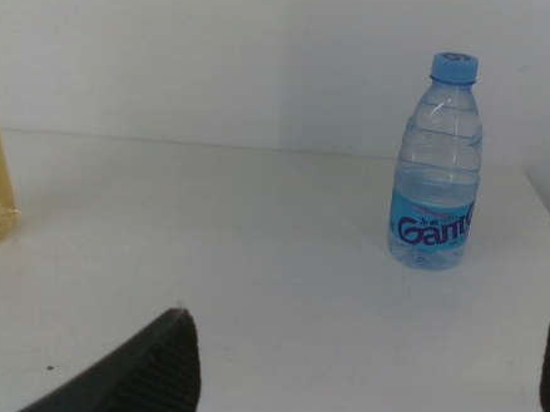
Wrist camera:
(1) Is the gripper currently to the right of the bottle seen at (437, 167), so that it must move left?
Solution: No.
(2) How much more forward travel do the fingers need to be level with the bottle seen at (437, 167)? Answer in a sentence.
Solution: The fingertips would come level with the bottle seen at (437, 167) after a forward move of 291 mm.
